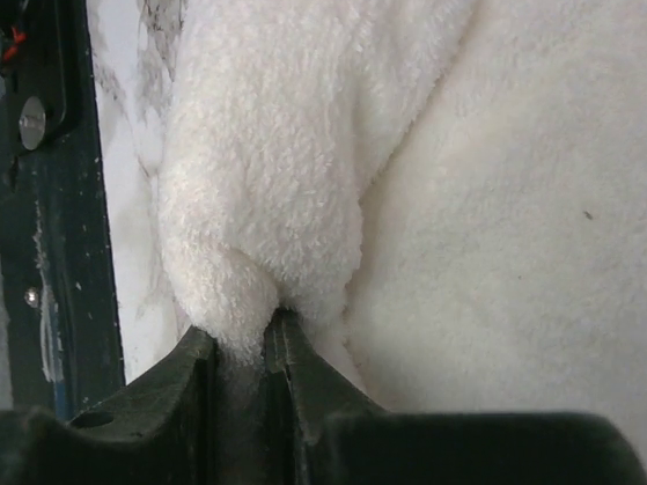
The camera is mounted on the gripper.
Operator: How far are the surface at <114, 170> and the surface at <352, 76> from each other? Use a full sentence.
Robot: The distance of the surface at <114, 170> from the surface at <352, 76> is about 151 mm.
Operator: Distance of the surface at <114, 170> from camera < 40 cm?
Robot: yes
